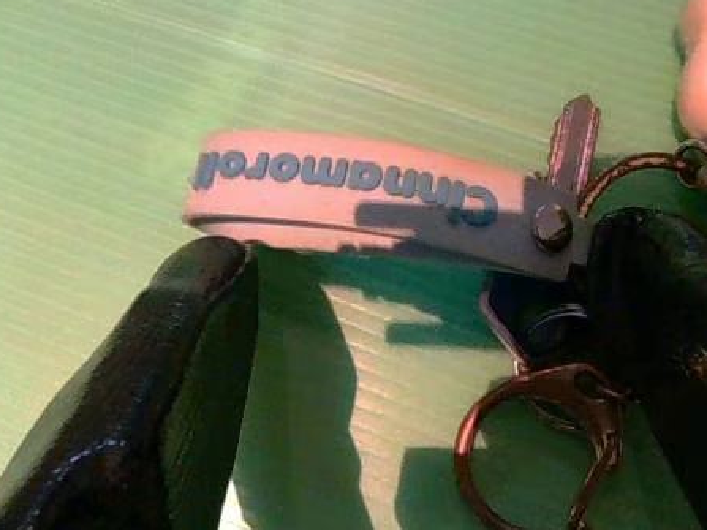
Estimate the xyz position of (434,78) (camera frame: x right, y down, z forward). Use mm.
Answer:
(15, -36, 120)

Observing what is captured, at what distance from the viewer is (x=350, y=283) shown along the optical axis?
11.1cm

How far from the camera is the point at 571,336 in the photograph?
0.097m

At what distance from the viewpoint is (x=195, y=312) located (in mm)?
74

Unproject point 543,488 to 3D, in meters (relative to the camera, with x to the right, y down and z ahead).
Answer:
(0.029, 0.034, 0.099)

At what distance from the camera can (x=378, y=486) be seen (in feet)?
0.337

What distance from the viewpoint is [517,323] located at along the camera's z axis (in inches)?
3.88

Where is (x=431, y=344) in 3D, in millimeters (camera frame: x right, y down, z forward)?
(13, 13, 107)

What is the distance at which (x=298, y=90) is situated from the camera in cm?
12.3

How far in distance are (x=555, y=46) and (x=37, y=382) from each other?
11.3 cm

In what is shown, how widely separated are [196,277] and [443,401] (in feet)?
0.151

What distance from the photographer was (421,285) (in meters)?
0.109

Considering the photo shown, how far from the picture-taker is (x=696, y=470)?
75 mm

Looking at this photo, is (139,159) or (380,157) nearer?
(380,157)

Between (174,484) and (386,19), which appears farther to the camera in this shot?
(386,19)

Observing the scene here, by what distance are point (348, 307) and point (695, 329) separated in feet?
0.182

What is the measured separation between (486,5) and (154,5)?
0.226ft

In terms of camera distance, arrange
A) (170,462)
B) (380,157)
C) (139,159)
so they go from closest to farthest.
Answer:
1. (170,462)
2. (380,157)
3. (139,159)

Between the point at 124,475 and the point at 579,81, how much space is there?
100 mm

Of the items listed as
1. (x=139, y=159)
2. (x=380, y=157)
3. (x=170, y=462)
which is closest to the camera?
(x=170, y=462)

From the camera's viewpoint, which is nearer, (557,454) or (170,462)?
(170,462)

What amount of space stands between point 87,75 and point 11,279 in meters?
0.043

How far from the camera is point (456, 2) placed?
0.404 ft
